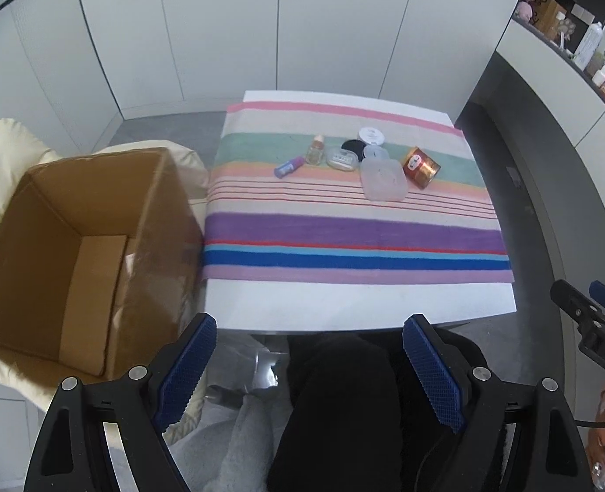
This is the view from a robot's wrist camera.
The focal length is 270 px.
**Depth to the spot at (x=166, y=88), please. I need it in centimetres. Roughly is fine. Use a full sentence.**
The spot at (x=166, y=88) has a depth from the camera of 102cm.

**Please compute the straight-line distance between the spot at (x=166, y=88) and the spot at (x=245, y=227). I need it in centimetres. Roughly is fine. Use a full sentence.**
Measured point to point, the spot at (x=166, y=88) and the spot at (x=245, y=227) are 111cm apart.

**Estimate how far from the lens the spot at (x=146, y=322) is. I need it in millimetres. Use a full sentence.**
In this image, the depth of the spot at (x=146, y=322) is roughly 228mm.

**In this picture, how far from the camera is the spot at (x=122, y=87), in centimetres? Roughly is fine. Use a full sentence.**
The spot at (x=122, y=87) appears at a camera distance of 96cm.

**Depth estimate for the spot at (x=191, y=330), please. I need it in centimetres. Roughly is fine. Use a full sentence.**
The spot at (x=191, y=330) sits 10cm from the camera.

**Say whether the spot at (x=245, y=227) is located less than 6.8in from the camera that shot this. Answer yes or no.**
No

